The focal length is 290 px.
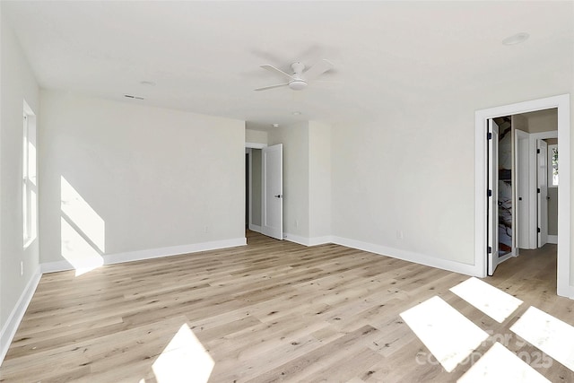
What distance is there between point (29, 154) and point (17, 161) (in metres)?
1.27

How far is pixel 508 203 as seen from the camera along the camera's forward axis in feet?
16.5

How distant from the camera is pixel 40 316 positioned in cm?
275

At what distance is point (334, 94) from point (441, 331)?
10.4 feet

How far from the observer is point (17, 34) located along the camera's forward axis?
2484 mm

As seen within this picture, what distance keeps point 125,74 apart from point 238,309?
2999 mm

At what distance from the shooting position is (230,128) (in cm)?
570

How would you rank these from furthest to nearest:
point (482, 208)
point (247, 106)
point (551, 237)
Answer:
point (551, 237), point (247, 106), point (482, 208)

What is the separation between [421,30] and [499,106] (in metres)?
2.10

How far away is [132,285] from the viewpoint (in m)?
3.57

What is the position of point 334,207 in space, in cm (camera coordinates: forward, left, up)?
(615, -103, -35)

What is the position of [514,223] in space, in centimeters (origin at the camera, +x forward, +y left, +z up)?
(500, -398, -56)

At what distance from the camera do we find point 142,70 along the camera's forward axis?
3.27 metres

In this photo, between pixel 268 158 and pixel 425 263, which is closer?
pixel 425 263

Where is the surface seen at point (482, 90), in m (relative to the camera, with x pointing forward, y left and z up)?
(3.87, -2.64, 1.37)

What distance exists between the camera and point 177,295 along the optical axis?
10.6 feet

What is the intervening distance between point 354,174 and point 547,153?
14.1 feet

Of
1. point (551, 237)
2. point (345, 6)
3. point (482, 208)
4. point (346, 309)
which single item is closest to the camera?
point (345, 6)

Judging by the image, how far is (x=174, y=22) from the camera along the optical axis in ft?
7.59

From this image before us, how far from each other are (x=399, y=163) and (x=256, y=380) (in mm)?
4136

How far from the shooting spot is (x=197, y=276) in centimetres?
389

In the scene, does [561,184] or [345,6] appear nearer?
[345,6]

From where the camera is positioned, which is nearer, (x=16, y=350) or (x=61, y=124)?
(x=16, y=350)
